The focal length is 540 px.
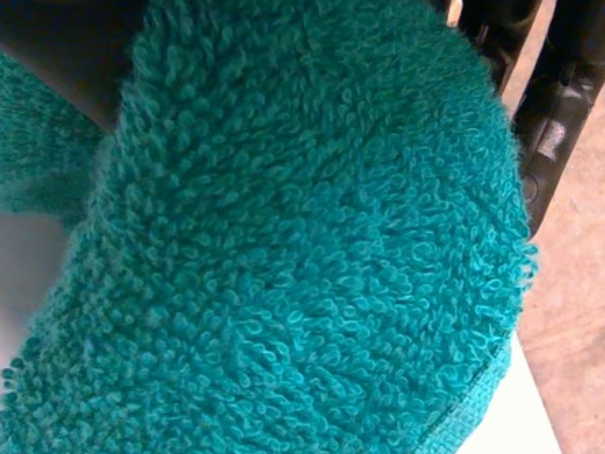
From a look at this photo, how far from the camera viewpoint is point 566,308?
68.8 cm

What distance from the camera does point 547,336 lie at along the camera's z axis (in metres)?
0.695

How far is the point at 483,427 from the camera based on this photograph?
0.496 metres

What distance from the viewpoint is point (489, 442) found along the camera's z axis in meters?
0.495

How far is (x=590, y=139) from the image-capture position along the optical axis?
73.1 cm

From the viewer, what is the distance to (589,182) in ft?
2.348
